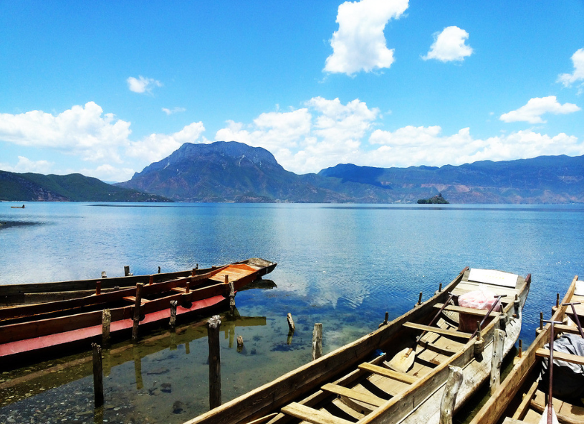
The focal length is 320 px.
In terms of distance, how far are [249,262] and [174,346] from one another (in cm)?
1276

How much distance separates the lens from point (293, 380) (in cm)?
785

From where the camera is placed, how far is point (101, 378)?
33.4ft

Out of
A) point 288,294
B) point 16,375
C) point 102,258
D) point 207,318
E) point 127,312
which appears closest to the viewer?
point 16,375

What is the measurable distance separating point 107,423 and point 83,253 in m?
35.5

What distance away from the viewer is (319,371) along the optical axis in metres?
8.59

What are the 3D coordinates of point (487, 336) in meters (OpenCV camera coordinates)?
(6.63, 4.20, 10.79)

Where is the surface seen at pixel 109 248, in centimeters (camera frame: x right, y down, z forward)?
(-2480, 496, 4322)

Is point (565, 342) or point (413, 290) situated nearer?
point (565, 342)

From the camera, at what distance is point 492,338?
11125 mm

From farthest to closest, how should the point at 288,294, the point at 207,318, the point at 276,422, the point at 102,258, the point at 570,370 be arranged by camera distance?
the point at 102,258, the point at 288,294, the point at 207,318, the point at 570,370, the point at 276,422

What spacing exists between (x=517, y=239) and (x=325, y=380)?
6192cm

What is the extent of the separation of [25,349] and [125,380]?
4.07 meters

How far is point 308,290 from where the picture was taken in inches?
1000

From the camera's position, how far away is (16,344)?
12.2 metres

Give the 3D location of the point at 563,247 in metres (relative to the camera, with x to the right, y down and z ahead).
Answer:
(40.28, 5.31, 47.22)

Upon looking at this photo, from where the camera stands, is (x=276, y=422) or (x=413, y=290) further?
(x=413, y=290)

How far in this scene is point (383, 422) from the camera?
20.5 feet

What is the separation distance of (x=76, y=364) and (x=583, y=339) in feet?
60.5

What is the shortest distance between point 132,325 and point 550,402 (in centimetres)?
1575

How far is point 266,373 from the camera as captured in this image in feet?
42.3

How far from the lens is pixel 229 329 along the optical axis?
1786 cm

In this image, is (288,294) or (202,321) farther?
(288,294)
